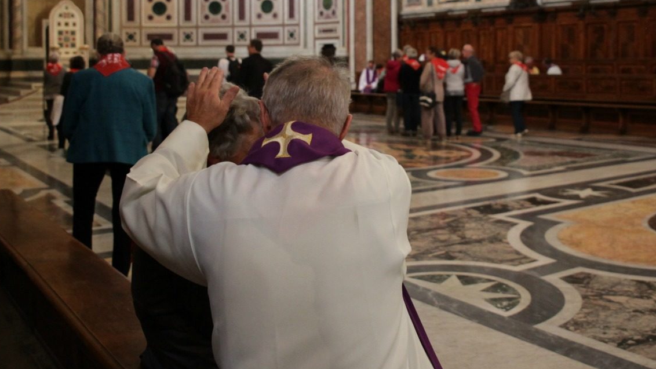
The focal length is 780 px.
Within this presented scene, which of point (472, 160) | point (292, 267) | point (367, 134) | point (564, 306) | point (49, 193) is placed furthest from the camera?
point (367, 134)

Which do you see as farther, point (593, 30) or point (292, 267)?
point (593, 30)

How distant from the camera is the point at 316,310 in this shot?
1588 millimetres

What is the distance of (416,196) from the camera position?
7749 mm

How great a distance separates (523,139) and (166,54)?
6307 mm

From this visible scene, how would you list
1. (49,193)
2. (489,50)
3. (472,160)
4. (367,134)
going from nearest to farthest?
(49,193) < (472,160) < (367,134) < (489,50)

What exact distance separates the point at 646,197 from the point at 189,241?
22.0ft

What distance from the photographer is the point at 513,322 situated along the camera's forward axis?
4063 mm

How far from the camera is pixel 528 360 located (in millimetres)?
3552

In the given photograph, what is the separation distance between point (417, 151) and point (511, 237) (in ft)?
18.7

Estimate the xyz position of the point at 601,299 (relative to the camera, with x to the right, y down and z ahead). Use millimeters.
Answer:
(1566, 662, 4381)

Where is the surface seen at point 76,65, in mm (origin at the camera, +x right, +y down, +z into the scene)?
(-3265, -1555, 10361)

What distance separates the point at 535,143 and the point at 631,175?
11.6 ft

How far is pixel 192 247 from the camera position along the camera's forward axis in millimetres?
1696

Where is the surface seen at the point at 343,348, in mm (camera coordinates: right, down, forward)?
(34, 331, 1594)

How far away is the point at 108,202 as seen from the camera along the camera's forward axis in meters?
7.93

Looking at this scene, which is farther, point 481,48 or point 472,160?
point 481,48

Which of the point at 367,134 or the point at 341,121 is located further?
the point at 367,134

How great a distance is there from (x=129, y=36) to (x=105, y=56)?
2100cm

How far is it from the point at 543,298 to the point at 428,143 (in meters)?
8.25

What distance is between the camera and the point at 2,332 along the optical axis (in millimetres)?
3617

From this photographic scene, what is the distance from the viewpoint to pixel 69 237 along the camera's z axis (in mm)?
3837

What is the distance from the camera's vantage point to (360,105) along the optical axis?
2008 centimetres
